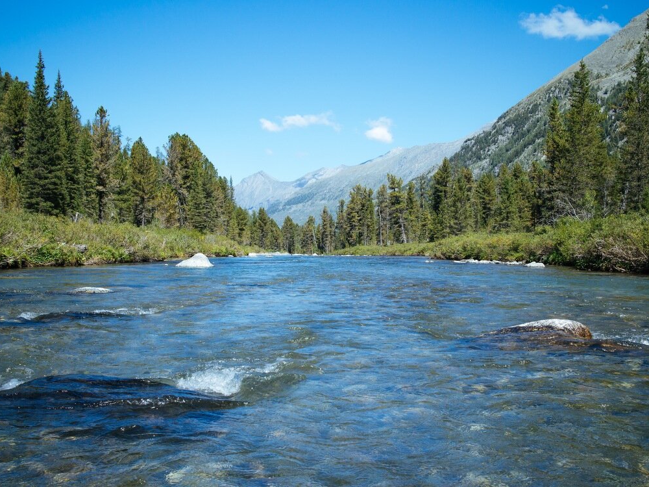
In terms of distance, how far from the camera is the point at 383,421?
4.46 meters

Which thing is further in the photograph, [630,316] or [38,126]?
[38,126]

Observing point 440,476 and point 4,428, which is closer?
point 440,476

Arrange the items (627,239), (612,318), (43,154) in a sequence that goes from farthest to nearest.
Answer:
(43,154)
(627,239)
(612,318)

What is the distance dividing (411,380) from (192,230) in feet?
191

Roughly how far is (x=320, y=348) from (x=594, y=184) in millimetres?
49077

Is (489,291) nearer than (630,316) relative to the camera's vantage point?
No

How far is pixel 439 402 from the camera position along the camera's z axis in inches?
197

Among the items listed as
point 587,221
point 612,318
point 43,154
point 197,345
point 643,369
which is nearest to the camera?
point 643,369

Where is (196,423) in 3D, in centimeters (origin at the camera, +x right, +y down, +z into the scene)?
(-126, 177, 430)

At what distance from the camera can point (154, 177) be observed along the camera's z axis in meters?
70.2

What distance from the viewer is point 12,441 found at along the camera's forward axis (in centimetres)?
370

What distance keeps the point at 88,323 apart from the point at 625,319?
1184 centimetres

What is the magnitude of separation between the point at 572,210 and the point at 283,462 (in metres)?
45.1

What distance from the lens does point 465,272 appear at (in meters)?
25.3

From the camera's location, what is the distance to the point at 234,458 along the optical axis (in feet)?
11.8

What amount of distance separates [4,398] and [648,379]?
7721 mm

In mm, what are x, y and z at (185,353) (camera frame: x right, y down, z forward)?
(-2308, 1824, 7273)

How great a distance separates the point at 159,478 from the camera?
10.5ft

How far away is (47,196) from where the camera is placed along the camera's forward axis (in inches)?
1942

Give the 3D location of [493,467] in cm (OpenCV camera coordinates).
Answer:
(134, 177, 350)

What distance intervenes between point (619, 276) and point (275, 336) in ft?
60.8

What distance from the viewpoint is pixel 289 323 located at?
10.1 metres
